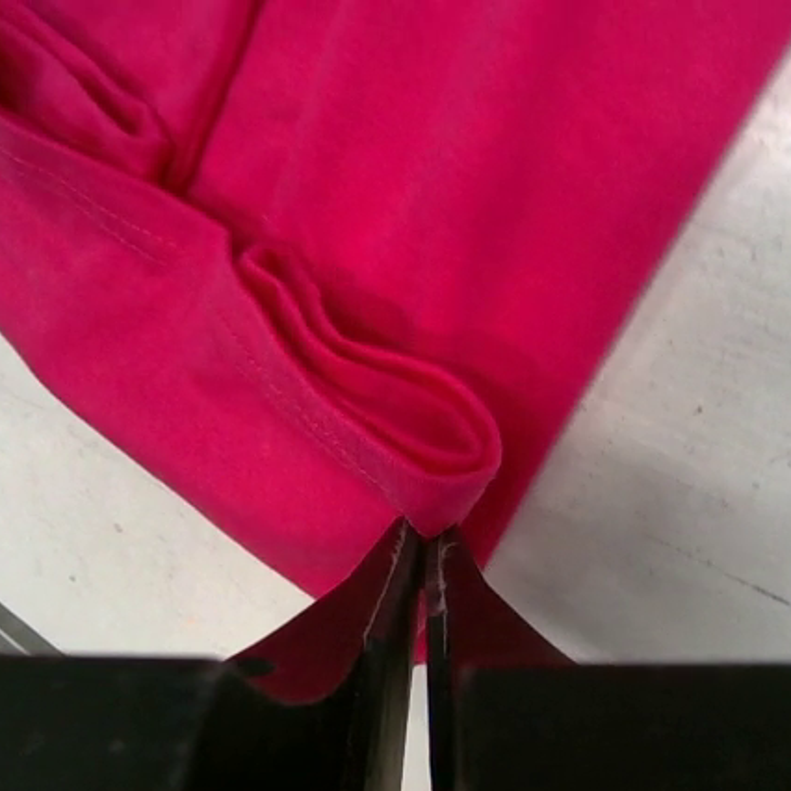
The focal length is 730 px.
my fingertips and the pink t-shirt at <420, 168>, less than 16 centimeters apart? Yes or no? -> yes
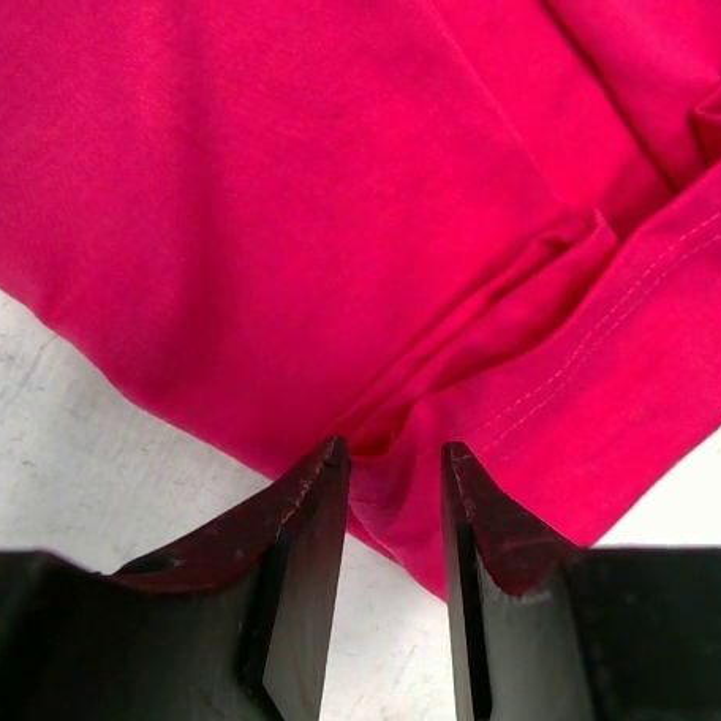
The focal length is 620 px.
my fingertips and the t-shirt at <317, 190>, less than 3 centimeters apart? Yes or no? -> no
